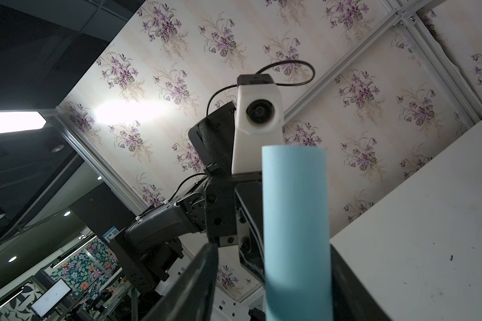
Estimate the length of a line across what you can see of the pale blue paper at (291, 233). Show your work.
Physical size ≈ 2.4 cm
Opposite edges: (263, 234), (329, 232)
Apparent size = sqrt((329 - 263)^2 + (234 - 232)^2) = 66 px
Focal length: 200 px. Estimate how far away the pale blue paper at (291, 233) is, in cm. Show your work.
Distance from the camera = focal length * physical size / apparent size = 200 * 2.4 / 66 = 7.3 cm
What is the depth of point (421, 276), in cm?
40.5
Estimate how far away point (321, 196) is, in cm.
7.6
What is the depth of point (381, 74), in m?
0.642
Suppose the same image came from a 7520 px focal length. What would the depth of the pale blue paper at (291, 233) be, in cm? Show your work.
Distance from the camera = focal length * physical size / apparent size = 7520 * 2.4 / 66 = 273.5 cm
